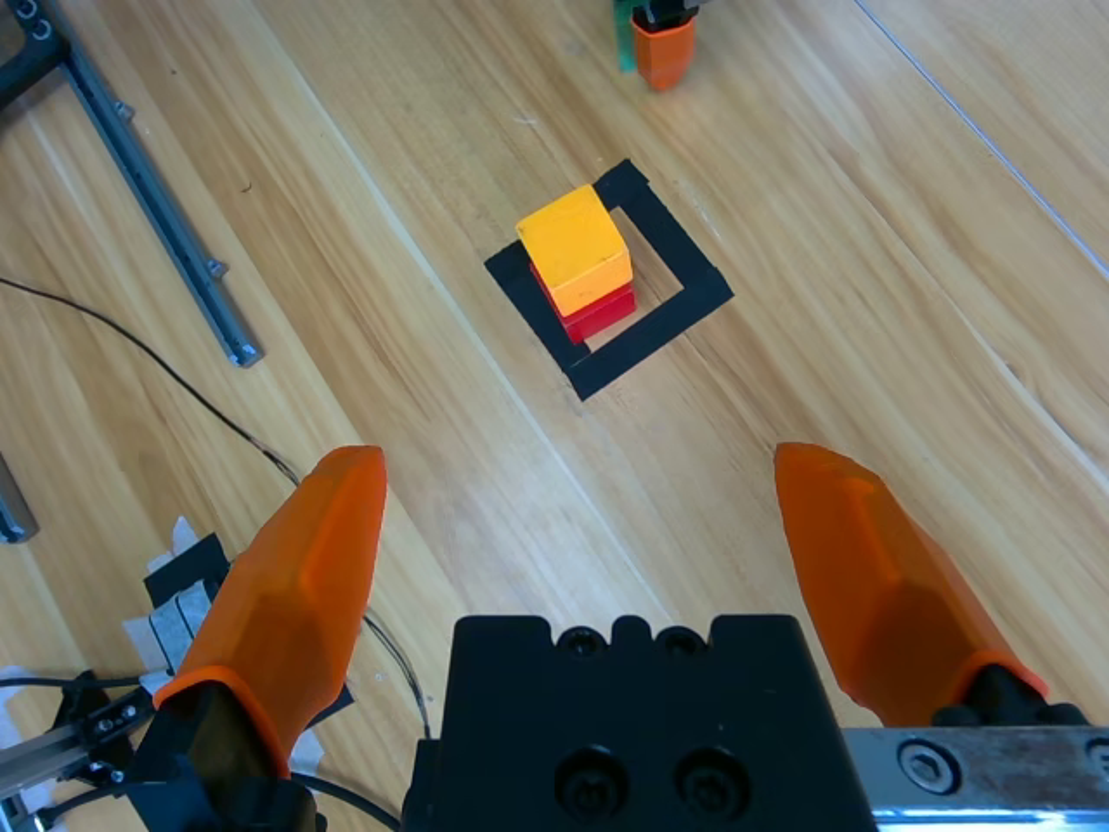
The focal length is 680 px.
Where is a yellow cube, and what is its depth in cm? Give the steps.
Location: (572, 238)
Edges: (551, 203), (602, 297)
Span in the image = √((602 − 551)² + (297 − 203)²) = 107 px
Actual span ≈ 5.1 cm
Depth = focal length × actual span / span in the image = 680 × 5.1 / 107 = 32.4 cm
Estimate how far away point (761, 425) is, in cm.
36.3
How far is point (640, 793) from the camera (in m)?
0.064
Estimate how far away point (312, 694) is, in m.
0.101
